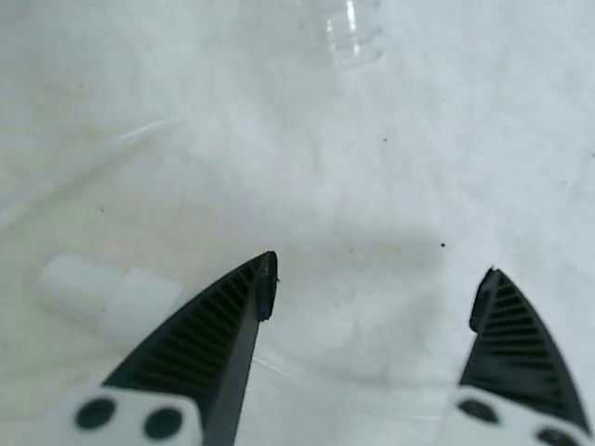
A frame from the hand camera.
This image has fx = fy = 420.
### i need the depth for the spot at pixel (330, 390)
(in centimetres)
About 14.7 cm.

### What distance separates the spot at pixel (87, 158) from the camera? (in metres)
About 0.138 m.

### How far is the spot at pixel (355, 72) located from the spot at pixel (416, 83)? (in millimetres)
About 20 mm.

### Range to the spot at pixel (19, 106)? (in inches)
About 5.3 in.

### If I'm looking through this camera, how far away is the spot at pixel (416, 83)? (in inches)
About 5.4 in.

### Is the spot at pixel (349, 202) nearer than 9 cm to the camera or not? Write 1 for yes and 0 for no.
0

